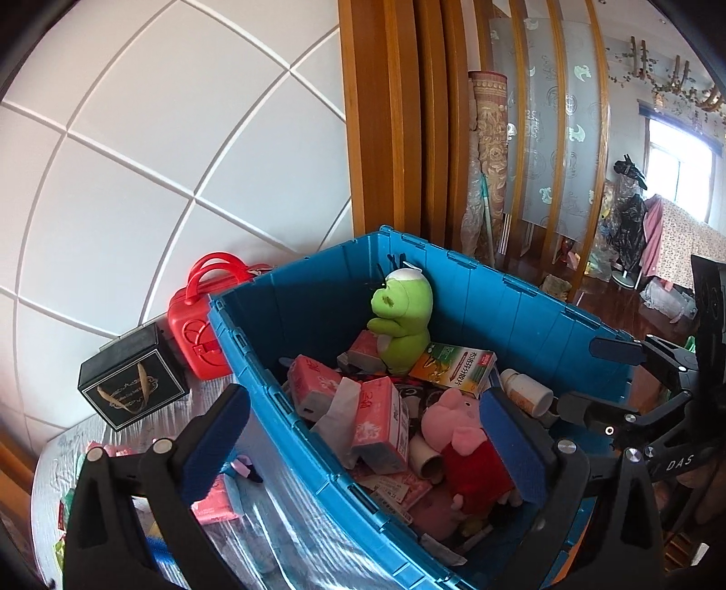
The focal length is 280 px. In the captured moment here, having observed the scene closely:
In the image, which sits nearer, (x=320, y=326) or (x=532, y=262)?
(x=320, y=326)

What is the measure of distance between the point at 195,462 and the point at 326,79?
86.8 centimetres

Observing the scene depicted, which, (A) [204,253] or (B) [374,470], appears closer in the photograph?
(B) [374,470]

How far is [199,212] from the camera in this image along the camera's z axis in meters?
0.57

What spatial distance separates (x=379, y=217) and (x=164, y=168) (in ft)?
2.02

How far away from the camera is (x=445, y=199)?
0.91 meters

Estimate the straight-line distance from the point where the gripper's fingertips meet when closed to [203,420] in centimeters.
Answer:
7.5

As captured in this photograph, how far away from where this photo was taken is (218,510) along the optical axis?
33.5cm

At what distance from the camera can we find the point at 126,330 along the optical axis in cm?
54.7

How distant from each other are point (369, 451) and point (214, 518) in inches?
12.64

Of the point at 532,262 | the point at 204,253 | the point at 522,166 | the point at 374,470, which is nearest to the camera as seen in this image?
the point at 374,470

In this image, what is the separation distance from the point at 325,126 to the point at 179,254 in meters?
0.53

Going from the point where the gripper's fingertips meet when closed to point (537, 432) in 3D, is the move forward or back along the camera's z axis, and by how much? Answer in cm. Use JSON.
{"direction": "back", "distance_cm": 5.6}

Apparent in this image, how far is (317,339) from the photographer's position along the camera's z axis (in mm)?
606

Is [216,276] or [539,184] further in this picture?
[539,184]

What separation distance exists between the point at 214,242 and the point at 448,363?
24.30 inches

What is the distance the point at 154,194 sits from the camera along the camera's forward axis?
476mm

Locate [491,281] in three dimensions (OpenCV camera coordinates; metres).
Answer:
(0.219, -0.045, 0.440)

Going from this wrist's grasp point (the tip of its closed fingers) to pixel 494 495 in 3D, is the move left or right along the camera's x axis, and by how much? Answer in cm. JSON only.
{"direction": "right", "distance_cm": 16.3}

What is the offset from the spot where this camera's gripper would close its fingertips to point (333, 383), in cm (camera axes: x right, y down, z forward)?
(-4.3, 7.8, 27.4)

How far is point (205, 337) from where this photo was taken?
56.4 centimetres

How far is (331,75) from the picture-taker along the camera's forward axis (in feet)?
1.94

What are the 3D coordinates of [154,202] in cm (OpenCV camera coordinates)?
(-48.6, -24.6, 48.3)

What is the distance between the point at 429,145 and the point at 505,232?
2.714ft

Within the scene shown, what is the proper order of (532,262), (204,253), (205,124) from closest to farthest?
(205,124) < (204,253) < (532,262)

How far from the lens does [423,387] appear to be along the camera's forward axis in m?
0.47

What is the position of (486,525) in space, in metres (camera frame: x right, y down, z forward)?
(0.196, 0.345, 0.311)
